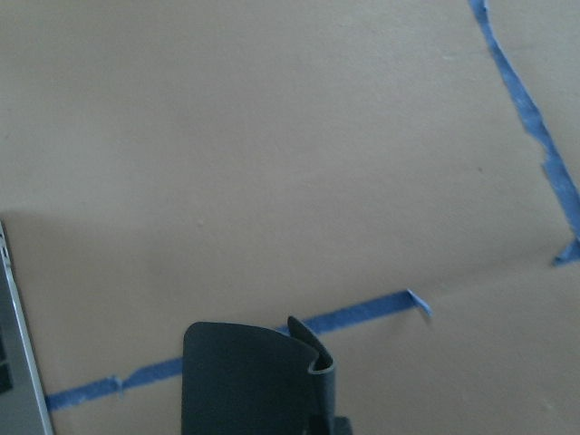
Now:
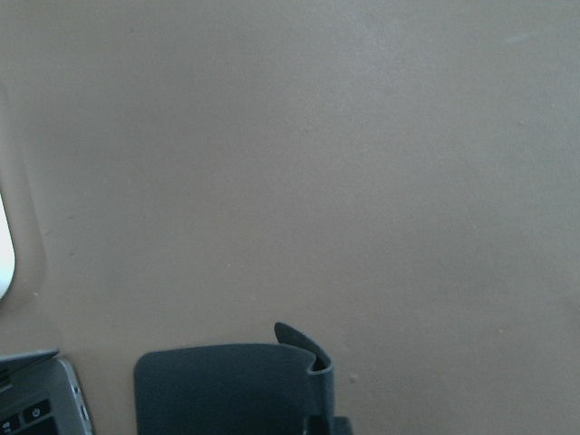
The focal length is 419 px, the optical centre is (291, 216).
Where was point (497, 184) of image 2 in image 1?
[311, 54]
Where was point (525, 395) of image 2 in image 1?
[312, 211]
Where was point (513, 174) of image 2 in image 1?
[323, 46]
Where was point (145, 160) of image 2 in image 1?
[58, 50]
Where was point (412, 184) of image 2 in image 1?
[249, 58]
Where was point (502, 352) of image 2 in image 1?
[299, 180]
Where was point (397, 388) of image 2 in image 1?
[222, 210]
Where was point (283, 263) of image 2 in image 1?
[150, 122]
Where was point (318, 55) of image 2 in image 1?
out of view
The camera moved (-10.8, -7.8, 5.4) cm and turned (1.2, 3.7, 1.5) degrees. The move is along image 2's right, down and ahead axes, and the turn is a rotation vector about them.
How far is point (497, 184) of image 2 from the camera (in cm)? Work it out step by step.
Same point in image 1: (311, 54)
Lens distortion: small
Corrected for the turn = (311, 54) rotated by (-1.2, -3.7, -1.5) degrees = (280, 64)
Parallax in x = 280 - 497 = -217 px
Pixels from centre = 280 - 291 = -11 px
Depth = (focal length × move right - pixels from centre × move ahead) / parallax = (419 × (-10.8) - (-11) × 5.4) / (-217) = (-4525.2 - (-59.4)) / (-217) = -4465.8 / (-217) = 20.6 cm
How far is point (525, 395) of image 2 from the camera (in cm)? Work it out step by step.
Same point in image 1: (312, 211)
Lens distortion: small
Corrected for the turn = (312, 211) rotated by (-1.2, -3.7, -1.5) degrees = (285, 220)
Parallax in x = 285 - 525 = -240 px
Pixels from centre = 285 - 291 = -6 px
Depth = (focal length × move right - pixels from centre × move ahead) / parallax = (419 × (-10.8) - (-6) × 5.4) / (-240) = (-4525.2 - (-32.4)) / (-240) = -4492.8 / (-240) = 18.7 cm
